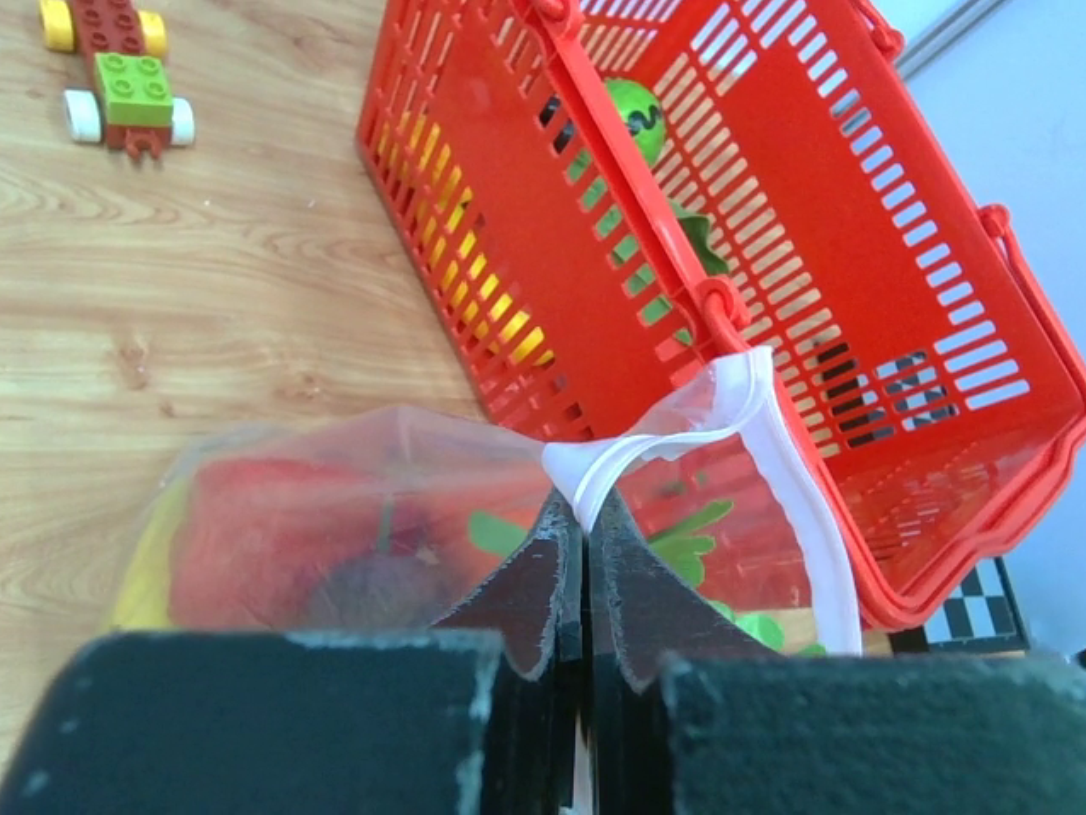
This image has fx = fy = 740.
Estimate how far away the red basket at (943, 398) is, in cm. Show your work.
True span ≈ 35.0 cm
Edges: (481, 400), (945, 160)
Span in the image = sqrt((945 - 481)^2 + (400 - 160)^2) = 522 px
Distance = focal length * true span / span in the image = 740 * 35.0 / 522 = 49.6 cm
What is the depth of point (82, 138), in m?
0.41
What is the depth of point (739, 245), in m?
0.61
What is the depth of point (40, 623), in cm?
32.8
